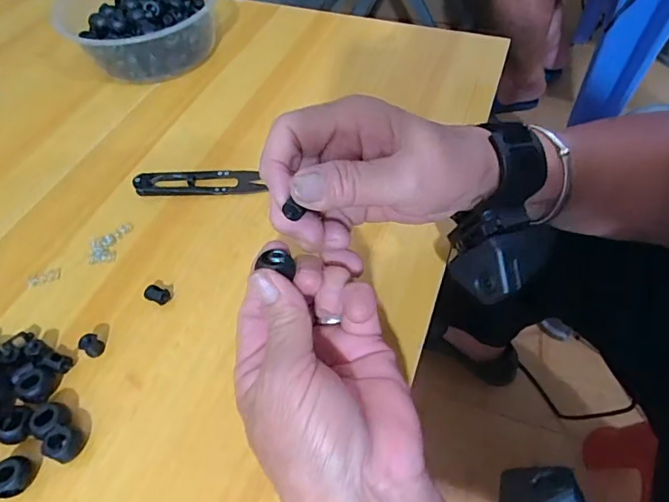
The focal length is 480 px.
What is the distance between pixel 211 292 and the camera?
304mm

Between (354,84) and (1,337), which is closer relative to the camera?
(1,337)

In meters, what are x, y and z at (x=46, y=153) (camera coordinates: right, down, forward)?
(-0.222, -0.077, 0.383)

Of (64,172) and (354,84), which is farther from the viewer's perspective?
(354,84)

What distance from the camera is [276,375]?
0.613ft

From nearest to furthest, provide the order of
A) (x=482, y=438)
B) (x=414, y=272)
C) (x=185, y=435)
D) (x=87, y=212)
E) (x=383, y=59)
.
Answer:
(x=185, y=435) < (x=414, y=272) < (x=87, y=212) < (x=383, y=59) < (x=482, y=438)

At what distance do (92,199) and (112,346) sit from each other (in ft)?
0.39

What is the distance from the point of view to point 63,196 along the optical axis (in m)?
0.35

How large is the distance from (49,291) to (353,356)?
0.680ft

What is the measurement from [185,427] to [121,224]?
0.15 metres

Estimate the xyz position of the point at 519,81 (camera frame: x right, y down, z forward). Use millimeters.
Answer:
(395, -360, 957)

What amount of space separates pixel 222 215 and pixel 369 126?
6.35 inches

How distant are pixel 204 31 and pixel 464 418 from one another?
0.61 metres

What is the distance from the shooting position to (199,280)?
0.31 meters

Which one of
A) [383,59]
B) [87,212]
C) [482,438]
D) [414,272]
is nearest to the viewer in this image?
[414,272]

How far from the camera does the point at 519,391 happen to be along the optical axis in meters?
0.71

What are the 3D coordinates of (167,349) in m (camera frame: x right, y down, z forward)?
(-0.093, 0.055, 0.284)

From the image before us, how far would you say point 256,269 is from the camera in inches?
8.20

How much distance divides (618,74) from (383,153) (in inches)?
30.57

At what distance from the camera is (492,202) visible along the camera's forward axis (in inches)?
9.50

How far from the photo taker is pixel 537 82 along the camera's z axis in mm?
984

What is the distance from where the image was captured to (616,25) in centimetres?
72.4

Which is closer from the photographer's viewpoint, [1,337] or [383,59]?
[1,337]
